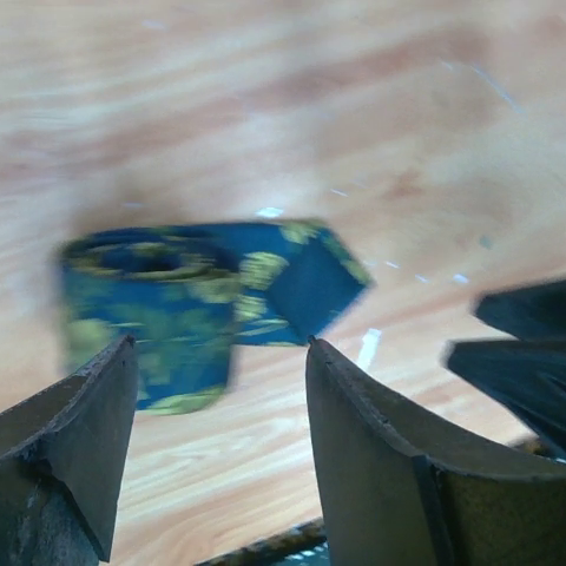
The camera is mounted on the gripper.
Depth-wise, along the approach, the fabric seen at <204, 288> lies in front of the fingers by 1.5 inches.
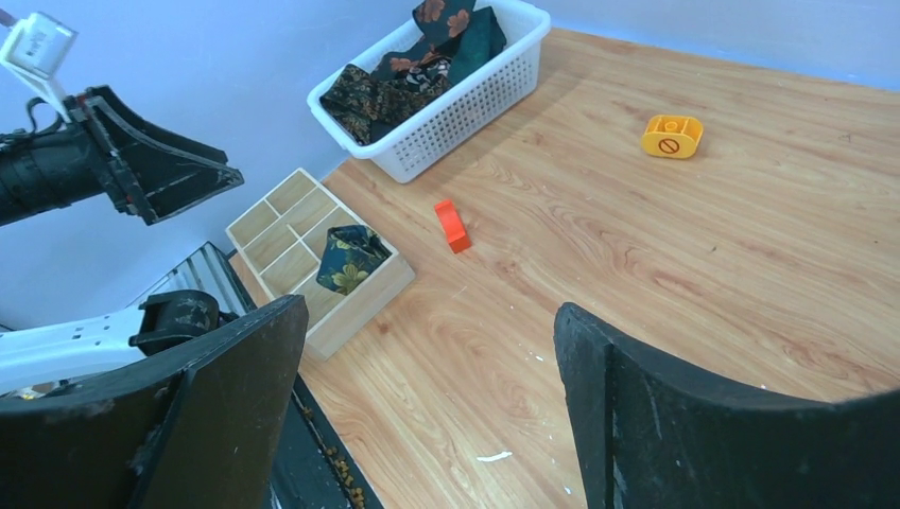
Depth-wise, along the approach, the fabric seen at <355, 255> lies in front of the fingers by 10.2 inches.
